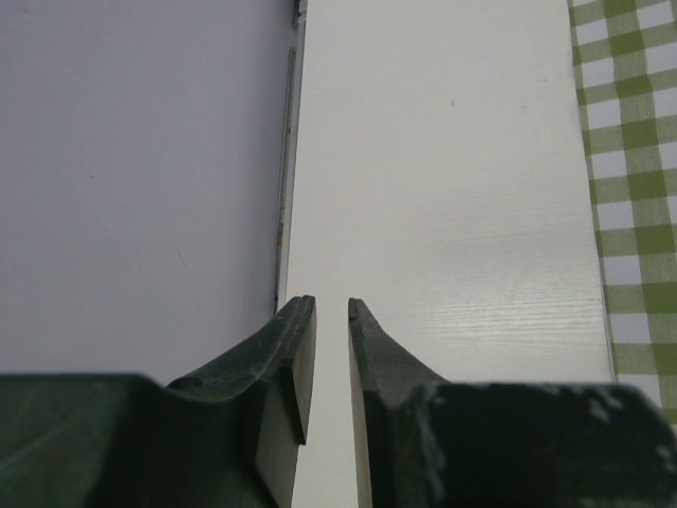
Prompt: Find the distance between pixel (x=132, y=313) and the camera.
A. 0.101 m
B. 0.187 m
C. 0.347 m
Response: C

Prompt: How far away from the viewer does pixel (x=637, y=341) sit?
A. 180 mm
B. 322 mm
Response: B

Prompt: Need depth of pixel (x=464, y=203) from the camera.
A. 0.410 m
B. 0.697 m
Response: A

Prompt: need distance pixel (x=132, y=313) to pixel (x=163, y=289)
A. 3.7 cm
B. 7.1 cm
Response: A

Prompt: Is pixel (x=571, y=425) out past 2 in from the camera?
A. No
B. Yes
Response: A

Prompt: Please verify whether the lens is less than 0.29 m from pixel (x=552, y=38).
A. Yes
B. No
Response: B

